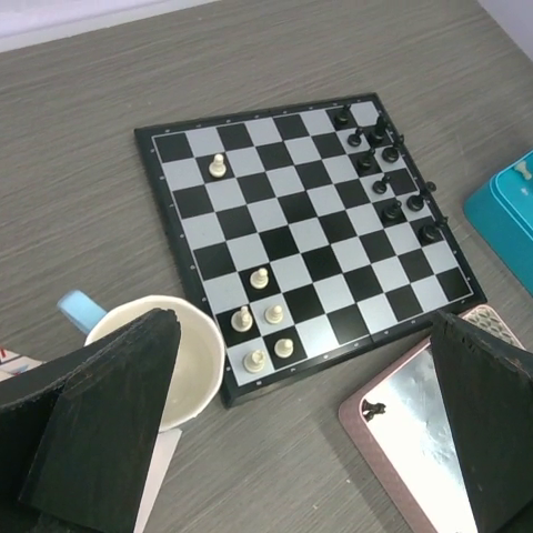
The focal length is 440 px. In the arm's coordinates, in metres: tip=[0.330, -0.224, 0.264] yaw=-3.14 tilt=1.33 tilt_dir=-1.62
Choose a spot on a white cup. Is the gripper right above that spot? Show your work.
White cup: pixel (198, 372)
Where the gripper would land: (238, 414)
Error right in the picture ≈ -0.035 m
Error up in the picture ≈ 0.013 m
Picture right, in the arm's axes = (cos(yaw), sin(yaw)) = (cos(-3.14), sin(-3.14)) = (-1.000, -0.002)
Picture up, in the arm's axes = (-sin(yaw), cos(yaw)) = (0.002, -1.000)
Move = error right × picture right + error up × picture up = -0.035 × (-1.000, -0.002) + 0.013 × (0.002, -1.000) = (0.035, -0.013) m
Goal = tip + move = (0.330, -0.224) + (0.035, -0.013) = (0.365, -0.237) m
Distance to move = √(0.035² + (-0.013)²) = 0.037 m
Lined up (within 0.02 m)? 0.037 ≥ 0.02, so no
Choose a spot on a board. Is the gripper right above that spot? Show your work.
Board: pixel (294, 210)
Where the gripper would land: (238, 414)
Error right in the picture ≈ 0.039 m
Error up in the picture ≈ 0.192 m
Picture right, in the arm's axes = (cos(yaw), sin(yaw)) = (cos(-3.14), sin(-3.14)) = (-1.000, -0.002)
Picture up, in the arm's axes = (-sin(yaw), cos(yaw)) = (0.002, -1.000)
Move = error right × picture right + error up × picture up = 0.039 × (-1.000, -0.002) + 0.192 × (0.002, -1.000) = (-0.039, -0.192) m
Goal = tip + move = (0.330, -0.224) + (-0.039, -0.192) = (0.291, -0.416) m
Distance to move = √((-0.039)² + (-0.192)²) = 0.196 m
Lined up (within 0.02 m)? 0.196 ≥ 0.02, so no
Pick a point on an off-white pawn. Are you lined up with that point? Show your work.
Off-white pawn: pixel (218, 169)
Where the gripper would land: (238, 414)
Error right in the picture ≈ -0.039 m
Error up in the picture ≈ 0.220 m
Picture right, in the arm's axes = (cos(yaw), sin(yaw)) = (cos(-3.14), sin(-3.14)) = (-1.000, -0.002)
Picture up, in the arm's axes = (-sin(yaw), cos(yaw)) = (0.002, -1.000)
Move = error right × picture right + error up × picture up = -0.039 × (-1.000, -0.002) + 0.220 × (0.002, -1.000) = (0.039, -0.220) m
Goal = tip + move = (0.330, -0.224) + (0.039, -0.220) = (0.369, -0.444) m
Distance to move = √(0.039² + (-0.220)²) = 0.223 m
Lined up (within 0.02 m)? 0.223 ≥ 0.02, so no
